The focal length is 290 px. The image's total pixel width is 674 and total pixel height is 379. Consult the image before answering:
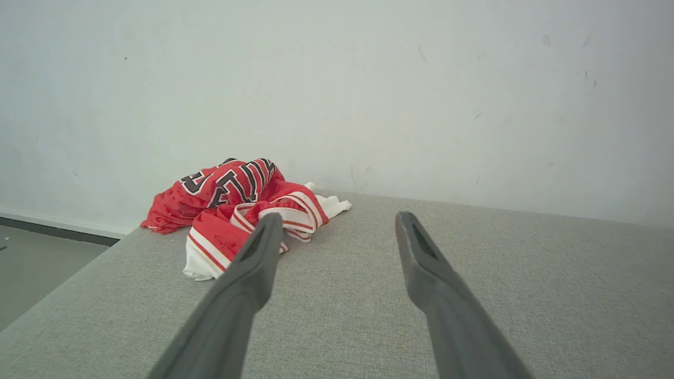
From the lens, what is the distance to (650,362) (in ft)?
0.700

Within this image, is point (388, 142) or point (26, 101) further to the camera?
point (26, 101)

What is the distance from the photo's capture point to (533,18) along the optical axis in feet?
1.421

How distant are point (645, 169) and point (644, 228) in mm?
195

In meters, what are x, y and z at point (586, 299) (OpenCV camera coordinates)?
(0.243, 0.108, 0.271)

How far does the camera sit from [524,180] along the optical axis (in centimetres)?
56.2

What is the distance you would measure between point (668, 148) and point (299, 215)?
0.654m

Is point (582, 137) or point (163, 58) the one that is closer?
point (582, 137)

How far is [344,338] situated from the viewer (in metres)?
0.251

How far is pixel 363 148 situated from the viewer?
0.615 metres

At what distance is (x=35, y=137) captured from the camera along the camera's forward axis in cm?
84.4

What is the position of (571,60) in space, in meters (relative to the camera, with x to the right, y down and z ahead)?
(0.386, -0.213, 0.446)

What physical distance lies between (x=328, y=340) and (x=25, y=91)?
105.5 cm

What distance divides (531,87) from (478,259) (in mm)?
346

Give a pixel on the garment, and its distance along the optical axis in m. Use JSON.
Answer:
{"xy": [242, 206], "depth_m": 0.364}

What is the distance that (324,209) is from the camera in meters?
0.436

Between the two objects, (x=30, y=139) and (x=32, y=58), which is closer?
(x=32, y=58)

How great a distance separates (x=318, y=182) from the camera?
0.681 metres
